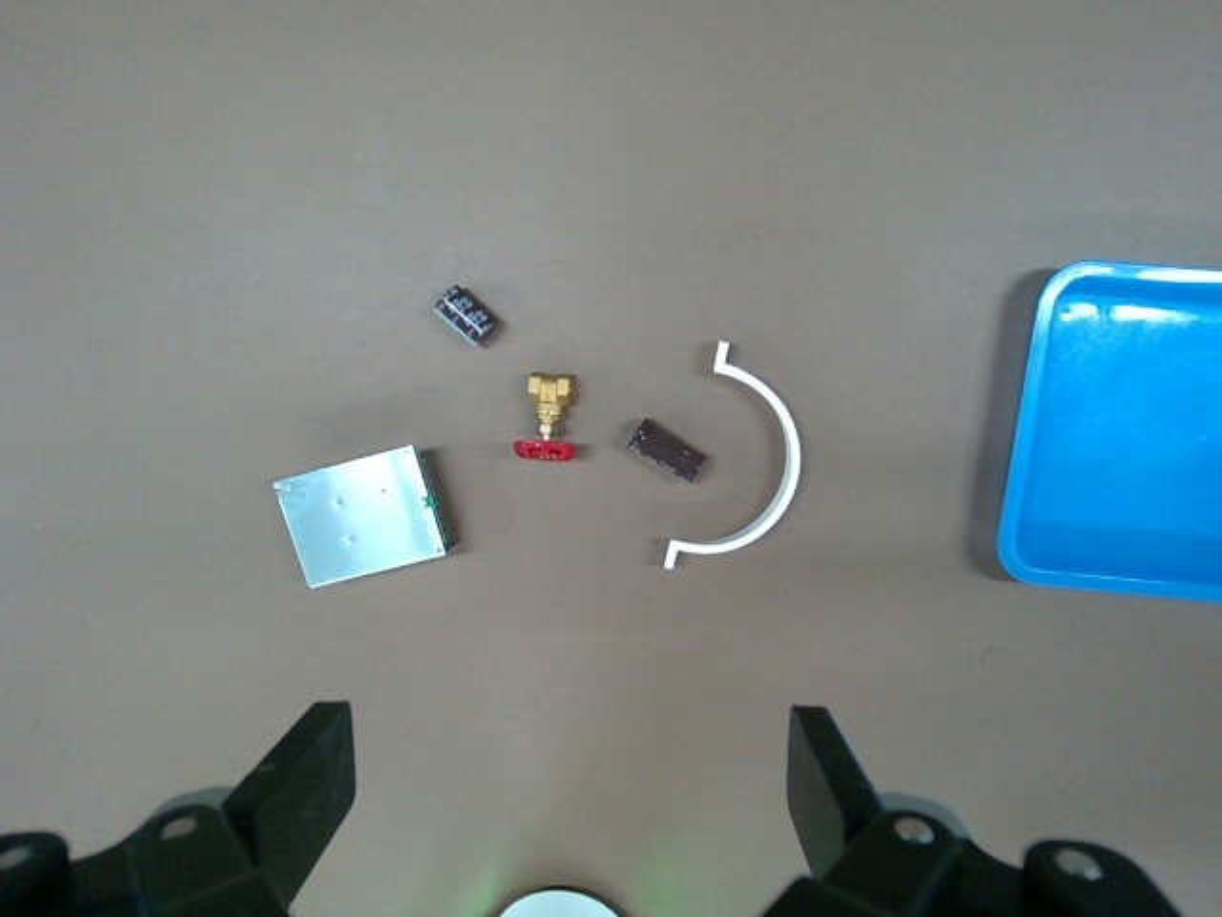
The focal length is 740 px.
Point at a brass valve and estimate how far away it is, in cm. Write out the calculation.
Position in the image: (548, 390)
Edges: (550, 375), (550, 438)
Size in the image = 438 − 375 = 63 px
True size ≈ 5.3 cm
Distance = focal length × true size ÷ size in the image = 740 × 5.3 ÷ 63 = 62.3 cm
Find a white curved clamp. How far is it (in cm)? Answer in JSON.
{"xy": [770, 516], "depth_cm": 62.4}
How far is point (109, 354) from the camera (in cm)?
66.0
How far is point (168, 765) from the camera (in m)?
0.723
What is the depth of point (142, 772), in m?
0.726
